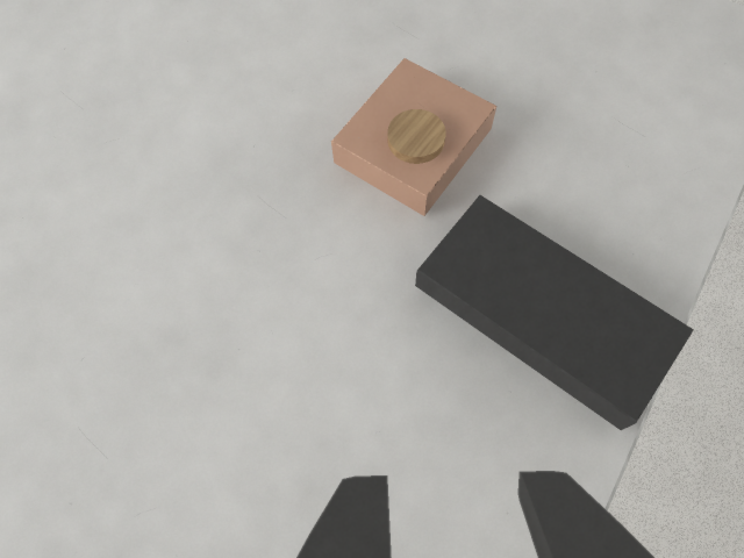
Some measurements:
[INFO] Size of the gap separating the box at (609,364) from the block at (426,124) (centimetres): 2 centimeters
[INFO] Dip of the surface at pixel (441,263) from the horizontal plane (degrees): 0°
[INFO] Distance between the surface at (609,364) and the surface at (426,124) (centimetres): 16 centimeters
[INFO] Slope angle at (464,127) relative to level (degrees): 0°
